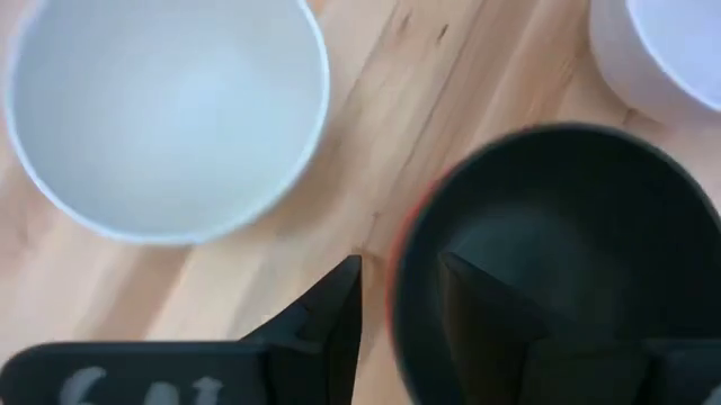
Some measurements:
Camera distance of the spot at (240, 254)? Reply in plain English. -> It's roughly 9.2 inches from the lens.
Camera distance of the spot at (381, 172)? Reply in plain English. -> It's roughly 9.4 inches from the lens.
Camera distance of the spot at (63, 109)? Reply in plain English. -> It's roughly 7.1 inches from the lens.
Camera distance of the spot at (495, 289)? Reply in plain English. -> It's roughly 3.1 inches from the lens.
Camera distance of the spot at (148, 219)? Reply in plain English. -> It's roughly 7.0 inches from the lens.
Camera distance of the spot at (474, 363)? Reply in plain English. -> It's roughly 3.1 inches from the lens.
